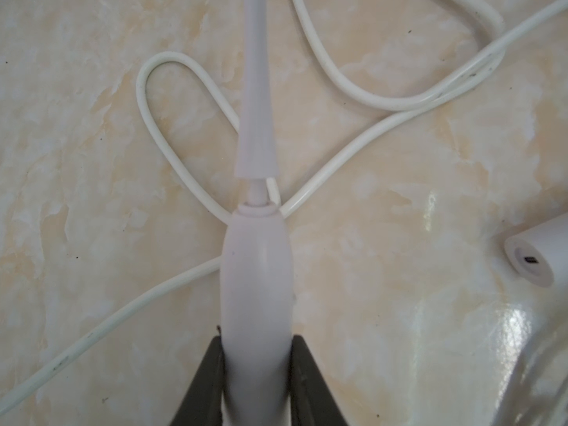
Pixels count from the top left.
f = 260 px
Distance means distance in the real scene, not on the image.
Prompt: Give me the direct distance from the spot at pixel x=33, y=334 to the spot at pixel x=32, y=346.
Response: 0.8 centimeters

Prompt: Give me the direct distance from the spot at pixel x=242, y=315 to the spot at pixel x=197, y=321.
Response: 11.2 centimeters

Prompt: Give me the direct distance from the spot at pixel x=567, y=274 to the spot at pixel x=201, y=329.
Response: 18.8 centimeters

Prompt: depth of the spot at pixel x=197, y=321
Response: 16.9 centimeters

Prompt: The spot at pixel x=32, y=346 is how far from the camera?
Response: 18.3 centimeters

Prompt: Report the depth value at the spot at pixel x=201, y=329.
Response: 16.7 centimeters

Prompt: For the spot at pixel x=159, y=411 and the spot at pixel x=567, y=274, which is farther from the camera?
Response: the spot at pixel x=159, y=411

